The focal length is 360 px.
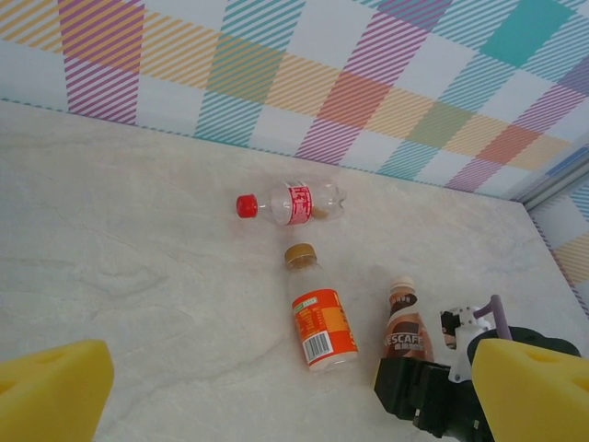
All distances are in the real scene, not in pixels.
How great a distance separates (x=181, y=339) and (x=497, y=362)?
35.8cm

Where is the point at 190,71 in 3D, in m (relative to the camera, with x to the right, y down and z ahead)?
(-0.132, -0.202, 0.482)

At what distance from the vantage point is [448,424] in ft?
1.12

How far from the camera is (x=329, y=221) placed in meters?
0.57

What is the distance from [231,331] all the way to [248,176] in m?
0.24

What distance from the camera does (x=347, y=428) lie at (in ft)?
1.32

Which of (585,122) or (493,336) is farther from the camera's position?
(585,122)

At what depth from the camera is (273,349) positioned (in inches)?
16.53

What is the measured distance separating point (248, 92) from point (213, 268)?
25.7 centimetres

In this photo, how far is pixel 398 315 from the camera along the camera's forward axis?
0.46 meters

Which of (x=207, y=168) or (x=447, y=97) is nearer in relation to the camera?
(x=207, y=168)

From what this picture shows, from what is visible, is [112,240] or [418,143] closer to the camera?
[112,240]

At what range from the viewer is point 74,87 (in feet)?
1.56

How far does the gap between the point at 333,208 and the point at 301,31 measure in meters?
0.24

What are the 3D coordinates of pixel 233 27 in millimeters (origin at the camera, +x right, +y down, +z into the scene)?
(-69, -240, 441)

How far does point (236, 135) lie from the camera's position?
1.915ft

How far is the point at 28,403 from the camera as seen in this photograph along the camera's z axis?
65 millimetres
